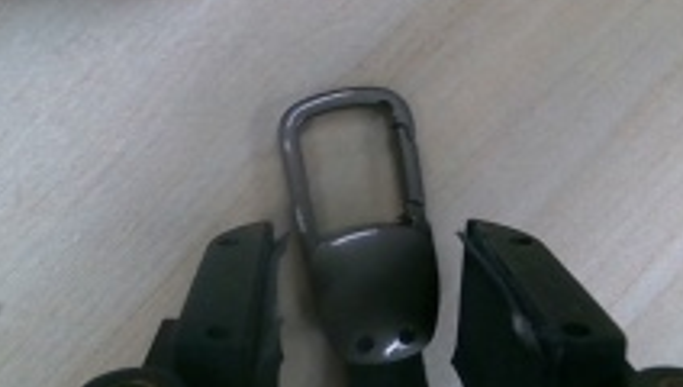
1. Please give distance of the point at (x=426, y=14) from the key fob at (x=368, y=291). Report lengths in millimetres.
50
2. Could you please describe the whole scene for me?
A dark, shiny object with a carabiner-style metal loop lies on a pale surface with a wood-like grain. Two black gripper fingers reach in from the bottom of the view, one on either side of it. The image is slightly blurry, and nothing else stands out on the surface.
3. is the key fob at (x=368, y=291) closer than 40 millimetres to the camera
no
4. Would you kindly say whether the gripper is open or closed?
The gripper is open, with a gap between its two fingers.
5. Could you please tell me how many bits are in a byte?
Eight bits
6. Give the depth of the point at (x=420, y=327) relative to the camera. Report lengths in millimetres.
92
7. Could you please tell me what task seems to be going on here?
The gripper seems to be lining up to pick up a dark object with a metal clip.
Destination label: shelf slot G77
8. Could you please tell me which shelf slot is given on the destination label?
The destination label gives shelf slot G77.
